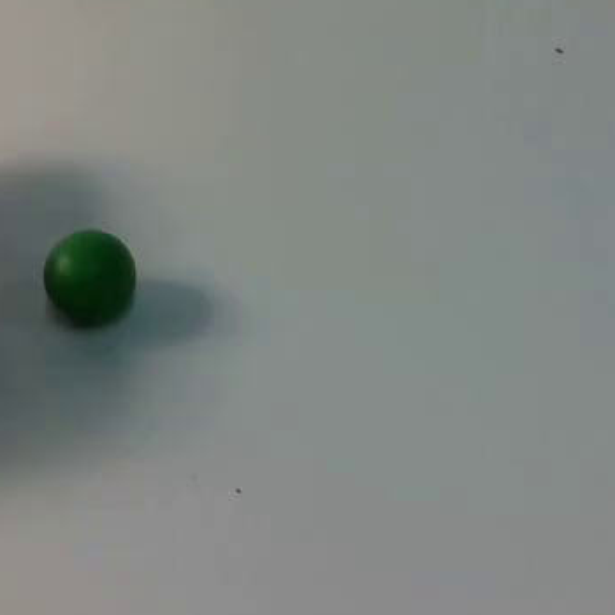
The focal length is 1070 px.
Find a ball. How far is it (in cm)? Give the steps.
Position in the image: (90, 266)
Edge pixels: (90, 231), (90, 325)
Apparent span = 325 − 231 = 94 px
Physical span ≈ 4.6 cm
Depth = focal length × physical span / apparent span = 1070 × 4.6 / 94 = 52.4 cm
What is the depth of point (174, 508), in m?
0.46
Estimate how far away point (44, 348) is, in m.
0.52
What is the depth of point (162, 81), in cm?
66.5
